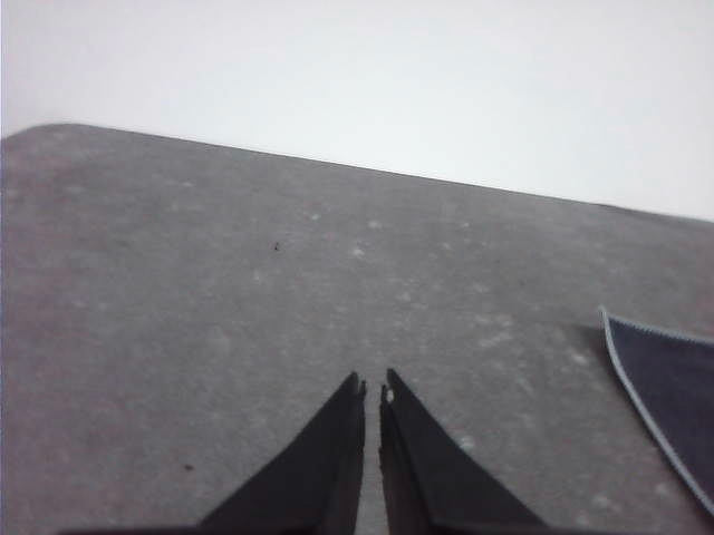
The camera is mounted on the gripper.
Is it the case that the surface at x=625, y=461 is closer to the camera than the surface at x=219, y=84? Write 1 for yes and 0 for no. Answer: 1
Give an estimate of the distance between the surface at x=508, y=294 and the surface at x=66, y=220. (Unit: millimeters) No need to be exact. Say it as you would aloud. Answer: four hundred two millimetres
The surface at x=672, y=32 — depth, in millimeters? No need to be exact. Say it as you would aloud. Answer: six hundred fifty-one millimetres
Report the depth value at the surface at x=443, y=62. (Unit: millimeters) No need to be exact. Say it as you would aloud. Answer: six hundred sixty-five millimetres
How far is the surface at x=388, y=302 from me, looking through this camera, in millimeters? No need to be exact. Say it as you would aloud. Answer: four hundred twenty-two millimetres
For this image, determine the depth of the surface at x=66, y=220. (Unit: millimeters) No need to be exact. Say it as you would aloud. Answer: four hundred fifty millimetres
I want to know how far the surface at x=508, y=294 is from the camera. (Unit: millimeters) No need to be exact. Say it as you would aloud. Answer: four hundred sixty-nine millimetres
